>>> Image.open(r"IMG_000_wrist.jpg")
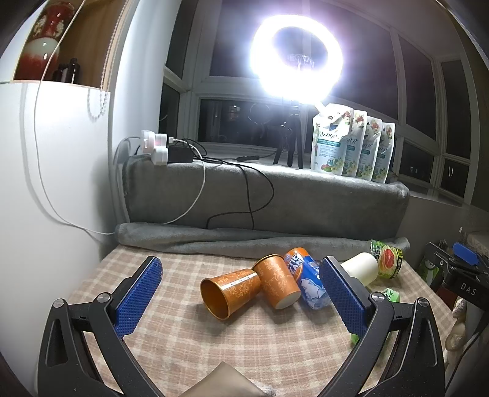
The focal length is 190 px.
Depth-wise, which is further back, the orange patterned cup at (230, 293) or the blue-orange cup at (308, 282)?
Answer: The blue-orange cup is deeper.
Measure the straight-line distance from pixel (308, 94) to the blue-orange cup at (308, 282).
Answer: That's roughly 17.1 in.
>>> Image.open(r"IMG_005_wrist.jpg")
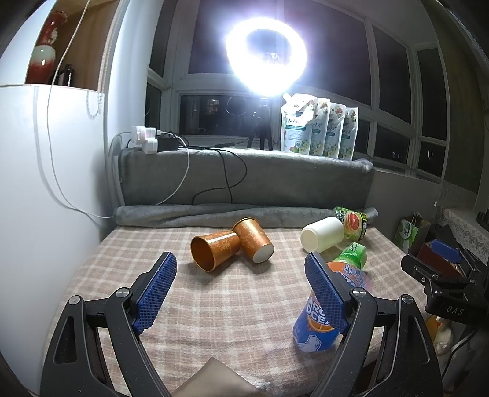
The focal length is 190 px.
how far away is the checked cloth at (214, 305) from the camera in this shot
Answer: The checked cloth at (214, 305) sits about 9.8 in away.
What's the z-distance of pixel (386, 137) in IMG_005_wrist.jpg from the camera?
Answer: Approximately 46.5 in.
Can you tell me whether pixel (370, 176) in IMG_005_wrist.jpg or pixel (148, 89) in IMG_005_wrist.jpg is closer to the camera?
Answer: Pixel (370, 176) in IMG_005_wrist.jpg sits closer.
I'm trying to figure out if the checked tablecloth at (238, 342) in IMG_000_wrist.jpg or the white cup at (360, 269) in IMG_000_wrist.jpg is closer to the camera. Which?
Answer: It looks like the checked tablecloth is nearer.
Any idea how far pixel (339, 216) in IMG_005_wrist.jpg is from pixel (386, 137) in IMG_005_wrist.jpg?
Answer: Looks like 55.1 in.
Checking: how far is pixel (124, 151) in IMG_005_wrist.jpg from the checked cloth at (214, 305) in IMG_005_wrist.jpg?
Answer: 17.4 in
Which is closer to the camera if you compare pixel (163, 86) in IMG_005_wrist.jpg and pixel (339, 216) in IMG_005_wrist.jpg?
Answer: I'd say pixel (339, 216) in IMG_005_wrist.jpg.
